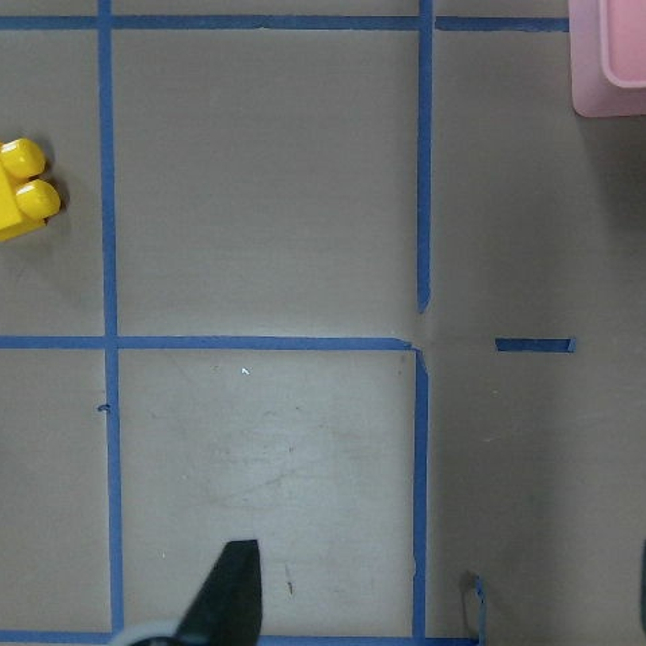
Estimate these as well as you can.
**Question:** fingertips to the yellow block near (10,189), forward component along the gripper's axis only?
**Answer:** about 30cm

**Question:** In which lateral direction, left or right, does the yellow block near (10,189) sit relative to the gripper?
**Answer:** left

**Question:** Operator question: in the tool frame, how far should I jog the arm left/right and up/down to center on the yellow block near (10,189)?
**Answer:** left 30cm; up 12cm

